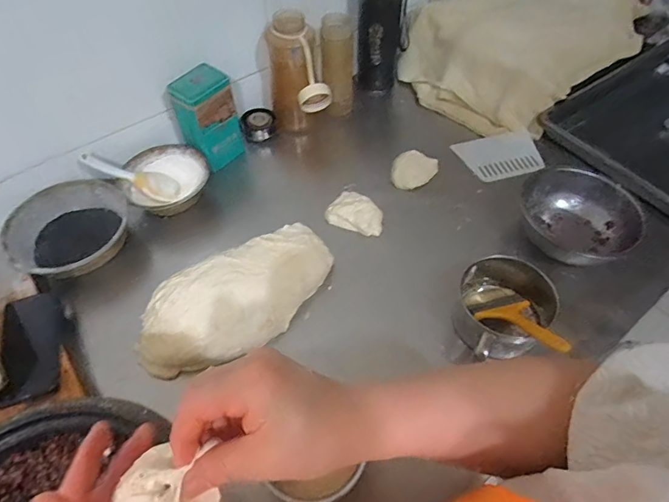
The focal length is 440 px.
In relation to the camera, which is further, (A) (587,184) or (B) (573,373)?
(A) (587,184)

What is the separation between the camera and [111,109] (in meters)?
0.805

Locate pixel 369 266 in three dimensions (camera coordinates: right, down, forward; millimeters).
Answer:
(58, 26, 733)

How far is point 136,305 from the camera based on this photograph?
72.3cm

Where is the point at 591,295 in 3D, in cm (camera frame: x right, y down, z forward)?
(41.0, 7.1, 70.0)

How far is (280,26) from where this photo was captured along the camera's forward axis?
2.515ft

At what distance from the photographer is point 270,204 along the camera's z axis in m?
0.953

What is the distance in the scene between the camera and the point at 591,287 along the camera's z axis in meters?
0.695

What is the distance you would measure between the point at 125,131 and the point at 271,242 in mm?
373

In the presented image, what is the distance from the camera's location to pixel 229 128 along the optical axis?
83.0cm

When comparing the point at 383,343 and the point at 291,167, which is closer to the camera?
the point at 383,343

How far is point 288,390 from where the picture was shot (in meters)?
0.259

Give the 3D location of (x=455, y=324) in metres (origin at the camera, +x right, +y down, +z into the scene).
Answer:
(0.186, 0.113, 0.678)

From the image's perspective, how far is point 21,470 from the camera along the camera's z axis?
0.419 meters

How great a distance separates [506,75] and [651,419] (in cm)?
73.5

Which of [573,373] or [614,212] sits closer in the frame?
[573,373]

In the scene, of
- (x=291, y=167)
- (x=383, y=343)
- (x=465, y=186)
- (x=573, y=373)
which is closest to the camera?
(x=573, y=373)

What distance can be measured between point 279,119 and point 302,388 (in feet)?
2.450

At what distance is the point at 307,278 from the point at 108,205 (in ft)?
1.294

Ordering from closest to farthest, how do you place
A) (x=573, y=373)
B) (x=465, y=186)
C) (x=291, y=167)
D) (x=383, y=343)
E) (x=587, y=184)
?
(x=573, y=373)
(x=383, y=343)
(x=587, y=184)
(x=465, y=186)
(x=291, y=167)

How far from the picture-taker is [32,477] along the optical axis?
425mm

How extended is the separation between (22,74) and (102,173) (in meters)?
0.195

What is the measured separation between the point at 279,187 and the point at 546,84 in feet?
1.848
